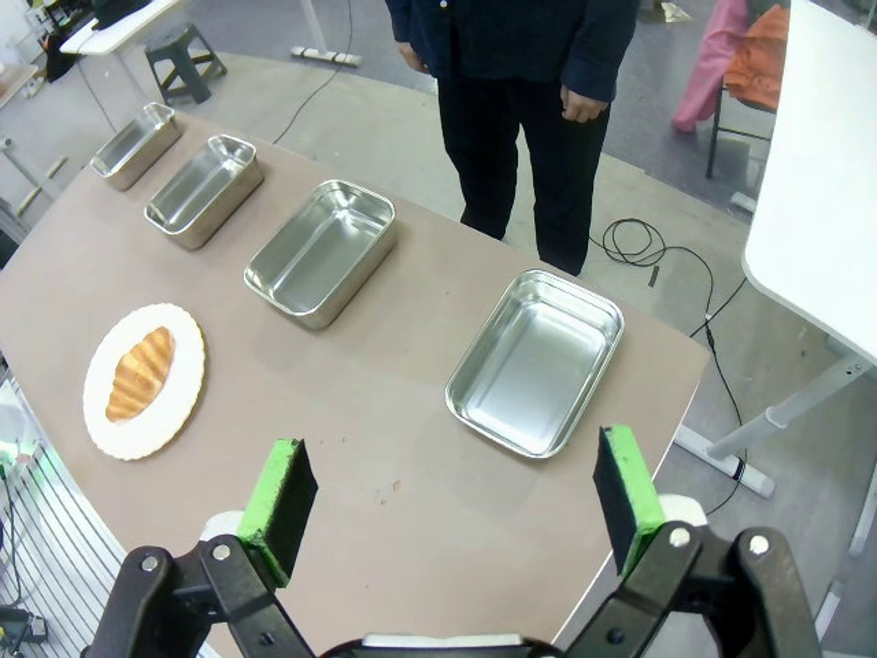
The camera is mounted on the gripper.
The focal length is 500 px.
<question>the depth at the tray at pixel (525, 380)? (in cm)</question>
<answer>about 53 cm</answer>
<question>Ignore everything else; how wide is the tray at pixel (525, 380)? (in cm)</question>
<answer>about 13 cm</answer>
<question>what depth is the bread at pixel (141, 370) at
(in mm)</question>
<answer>about 554 mm</answer>
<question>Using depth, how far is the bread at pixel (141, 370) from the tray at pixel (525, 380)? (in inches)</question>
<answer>about 19 in</answer>
